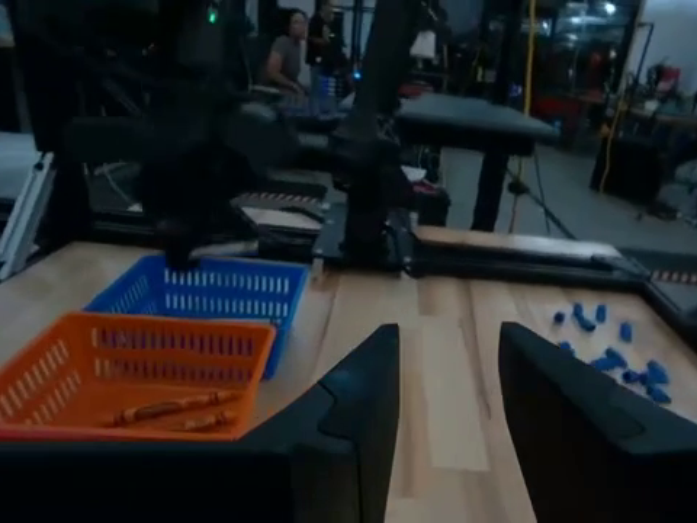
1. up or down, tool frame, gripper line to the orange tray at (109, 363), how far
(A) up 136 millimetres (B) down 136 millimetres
B
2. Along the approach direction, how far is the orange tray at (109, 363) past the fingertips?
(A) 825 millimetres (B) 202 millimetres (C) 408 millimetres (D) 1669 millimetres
B
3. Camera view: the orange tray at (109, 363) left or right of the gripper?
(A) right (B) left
B
